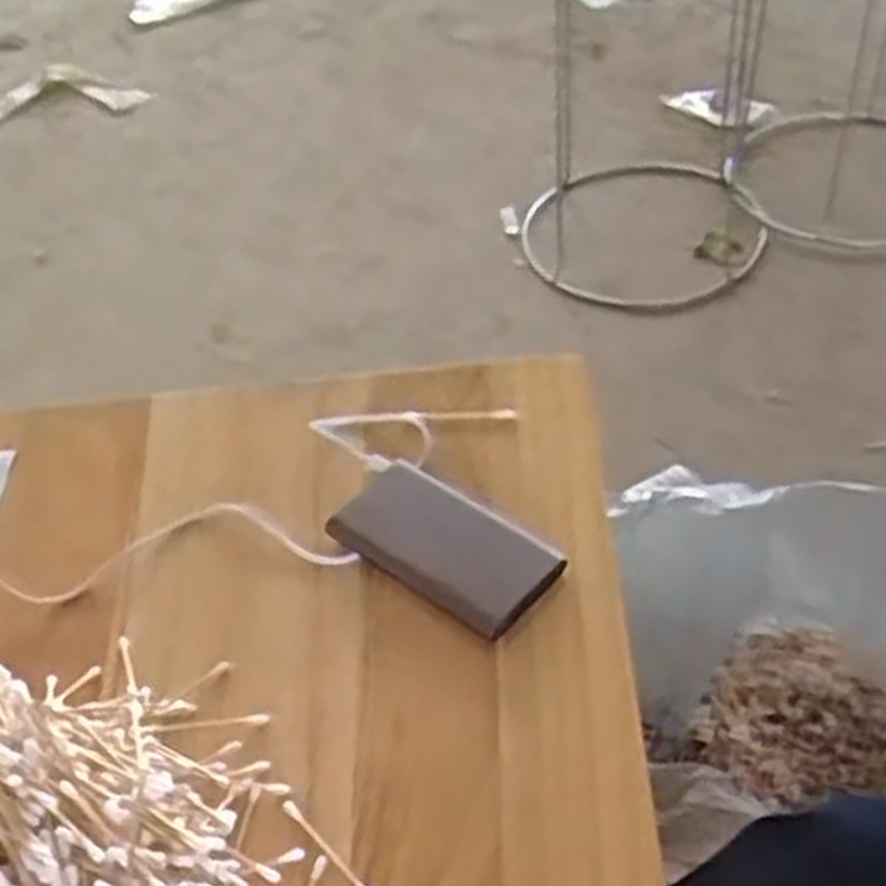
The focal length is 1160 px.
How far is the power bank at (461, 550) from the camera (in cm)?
67.2
